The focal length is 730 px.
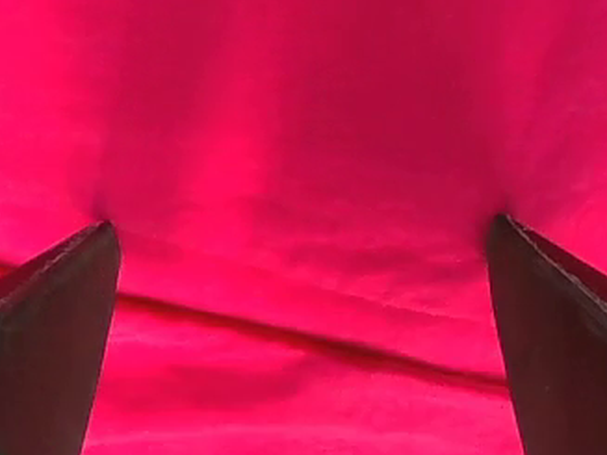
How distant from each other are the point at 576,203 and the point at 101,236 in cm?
9.3

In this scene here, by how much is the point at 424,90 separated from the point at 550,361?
5.0 cm

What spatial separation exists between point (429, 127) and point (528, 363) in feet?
0.146

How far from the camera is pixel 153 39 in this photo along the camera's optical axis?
4.83 inches

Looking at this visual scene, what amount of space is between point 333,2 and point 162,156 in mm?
46

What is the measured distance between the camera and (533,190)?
14.0 cm

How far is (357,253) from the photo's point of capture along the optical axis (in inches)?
6.04

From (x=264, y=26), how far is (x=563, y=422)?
0.078 m

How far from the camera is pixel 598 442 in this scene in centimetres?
9.8

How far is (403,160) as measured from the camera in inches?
5.43

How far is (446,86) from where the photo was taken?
127mm

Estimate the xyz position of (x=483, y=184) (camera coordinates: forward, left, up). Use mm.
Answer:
(141, -35, 8)

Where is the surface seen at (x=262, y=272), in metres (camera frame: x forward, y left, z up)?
(0.159, 0.009, -0.009)

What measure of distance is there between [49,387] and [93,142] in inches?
1.85

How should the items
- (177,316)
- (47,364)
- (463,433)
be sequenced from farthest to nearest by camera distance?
(463,433) → (177,316) → (47,364)

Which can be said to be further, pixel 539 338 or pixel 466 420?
pixel 466 420

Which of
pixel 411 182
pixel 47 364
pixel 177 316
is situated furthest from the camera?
pixel 177 316

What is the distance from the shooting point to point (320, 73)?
0.414 ft

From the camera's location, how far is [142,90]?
130 millimetres

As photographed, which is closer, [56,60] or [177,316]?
[56,60]

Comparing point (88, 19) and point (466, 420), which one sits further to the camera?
point (466, 420)

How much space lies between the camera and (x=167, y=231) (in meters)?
0.152

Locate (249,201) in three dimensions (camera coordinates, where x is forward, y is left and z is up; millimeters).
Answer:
(146, 11, 5)
